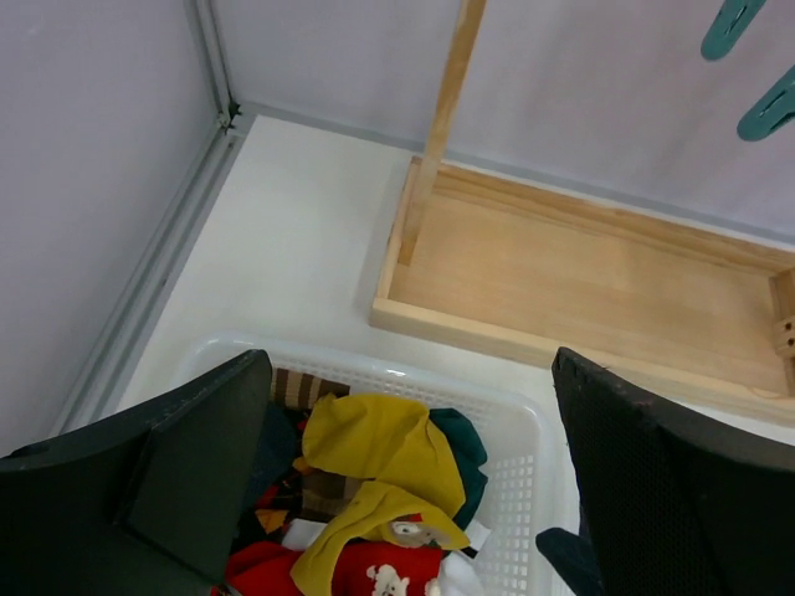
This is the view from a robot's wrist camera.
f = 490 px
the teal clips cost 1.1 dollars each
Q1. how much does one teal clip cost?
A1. 1.1 dollars

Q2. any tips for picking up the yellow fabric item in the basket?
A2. pinch a loose fold and lift gently

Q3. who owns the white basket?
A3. can't tell from the photo

Q4. i need the depth for the yellow sock at pixel [369, 437]
Answer in mm. Leave out the unit.
A4. 452

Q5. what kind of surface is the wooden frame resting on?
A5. it's resting on a plain white surface.

